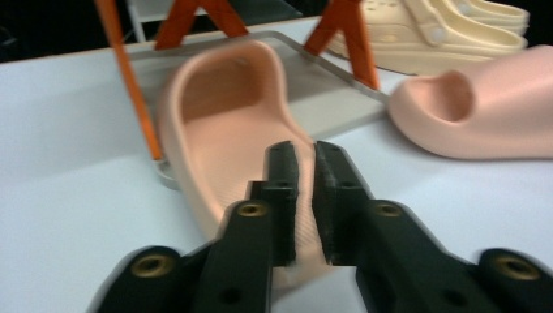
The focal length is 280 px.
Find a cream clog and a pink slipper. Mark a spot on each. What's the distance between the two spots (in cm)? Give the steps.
Cream clog: pixel (429, 41), depth ≈ 34.0 cm
Pink slipper: pixel (472, 114), depth ≈ 22.8 cm
Gap in the image plane ≈ 10.8 cm
Depth gap = 34.0 - 22.8 = 11.2 cm
Total distance = sqrt(gap in the image plane^2 + depth gap^2) = sqrt(10.8^2 + 11.2^2) = 15.6 cm
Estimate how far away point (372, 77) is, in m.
0.31
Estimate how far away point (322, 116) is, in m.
0.29
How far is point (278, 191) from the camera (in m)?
0.08
